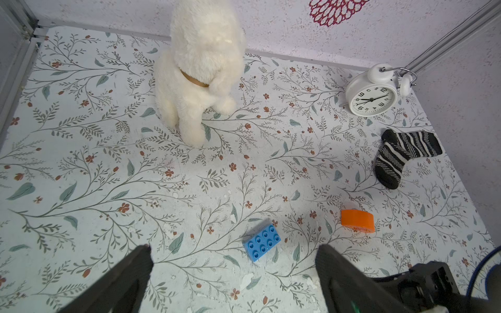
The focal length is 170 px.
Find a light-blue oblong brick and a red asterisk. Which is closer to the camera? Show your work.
Light-blue oblong brick: at (262, 241), depth: about 31.5 cm
Red asterisk: at (357, 220), depth: about 36.2 cm
Compare the depths: 31.5 < 36.2
Closer: light-blue oblong brick
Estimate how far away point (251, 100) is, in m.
0.44
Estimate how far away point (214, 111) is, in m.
0.40
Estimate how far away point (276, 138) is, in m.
0.42
